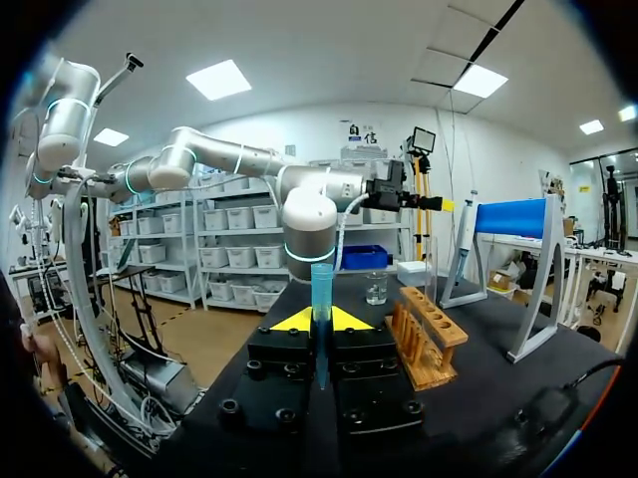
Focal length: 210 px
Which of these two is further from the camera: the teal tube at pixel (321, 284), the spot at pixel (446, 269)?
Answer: The spot at pixel (446, 269).
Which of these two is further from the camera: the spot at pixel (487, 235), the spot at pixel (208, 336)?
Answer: The spot at pixel (487, 235).
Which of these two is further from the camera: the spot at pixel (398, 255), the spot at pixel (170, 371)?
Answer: The spot at pixel (398, 255).
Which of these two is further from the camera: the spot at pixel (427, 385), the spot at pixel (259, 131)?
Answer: The spot at pixel (259, 131).
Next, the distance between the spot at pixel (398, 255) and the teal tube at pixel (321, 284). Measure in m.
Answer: About 2.51 m.
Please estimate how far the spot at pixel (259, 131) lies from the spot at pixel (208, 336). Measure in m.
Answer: About 2.57 m.
